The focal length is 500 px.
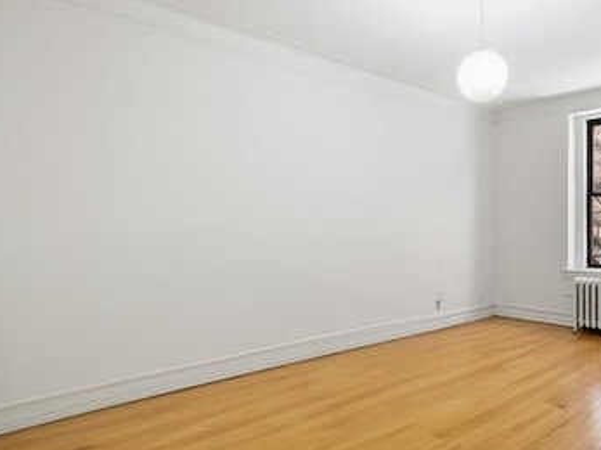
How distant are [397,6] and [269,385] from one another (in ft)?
10.0

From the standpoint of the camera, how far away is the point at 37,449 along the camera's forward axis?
3017 mm

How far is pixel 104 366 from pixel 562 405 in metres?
3.12

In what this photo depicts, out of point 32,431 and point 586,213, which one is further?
point 586,213

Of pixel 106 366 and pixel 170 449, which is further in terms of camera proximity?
pixel 106 366

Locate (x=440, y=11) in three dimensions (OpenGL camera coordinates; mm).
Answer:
(1078, 1629, -3659)

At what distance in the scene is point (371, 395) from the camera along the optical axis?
357cm

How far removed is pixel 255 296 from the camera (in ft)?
14.3

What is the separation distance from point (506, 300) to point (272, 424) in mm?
4375

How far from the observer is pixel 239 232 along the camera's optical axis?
427 centimetres

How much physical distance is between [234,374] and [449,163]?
362 cm

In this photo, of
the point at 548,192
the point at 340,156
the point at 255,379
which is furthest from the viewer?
the point at 548,192

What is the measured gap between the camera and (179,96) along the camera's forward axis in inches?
156

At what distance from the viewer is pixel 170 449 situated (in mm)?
2883

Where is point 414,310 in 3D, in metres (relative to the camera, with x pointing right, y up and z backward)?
(1.34, -0.99, -5.59)

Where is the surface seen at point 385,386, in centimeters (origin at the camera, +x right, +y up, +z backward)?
(67, -125, -375)

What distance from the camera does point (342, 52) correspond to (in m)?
4.71

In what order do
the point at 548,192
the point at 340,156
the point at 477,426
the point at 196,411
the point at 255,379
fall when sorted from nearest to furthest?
the point at 477,426 < the point at 196,411 < the point at 255,379 < the point at 340,156 < the point at 548,192

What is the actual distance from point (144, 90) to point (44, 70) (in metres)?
0.61

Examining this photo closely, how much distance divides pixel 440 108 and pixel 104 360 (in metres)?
4.51

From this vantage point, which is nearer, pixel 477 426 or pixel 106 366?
pixel 477 426

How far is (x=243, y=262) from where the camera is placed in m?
4.29

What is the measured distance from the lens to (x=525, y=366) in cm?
406
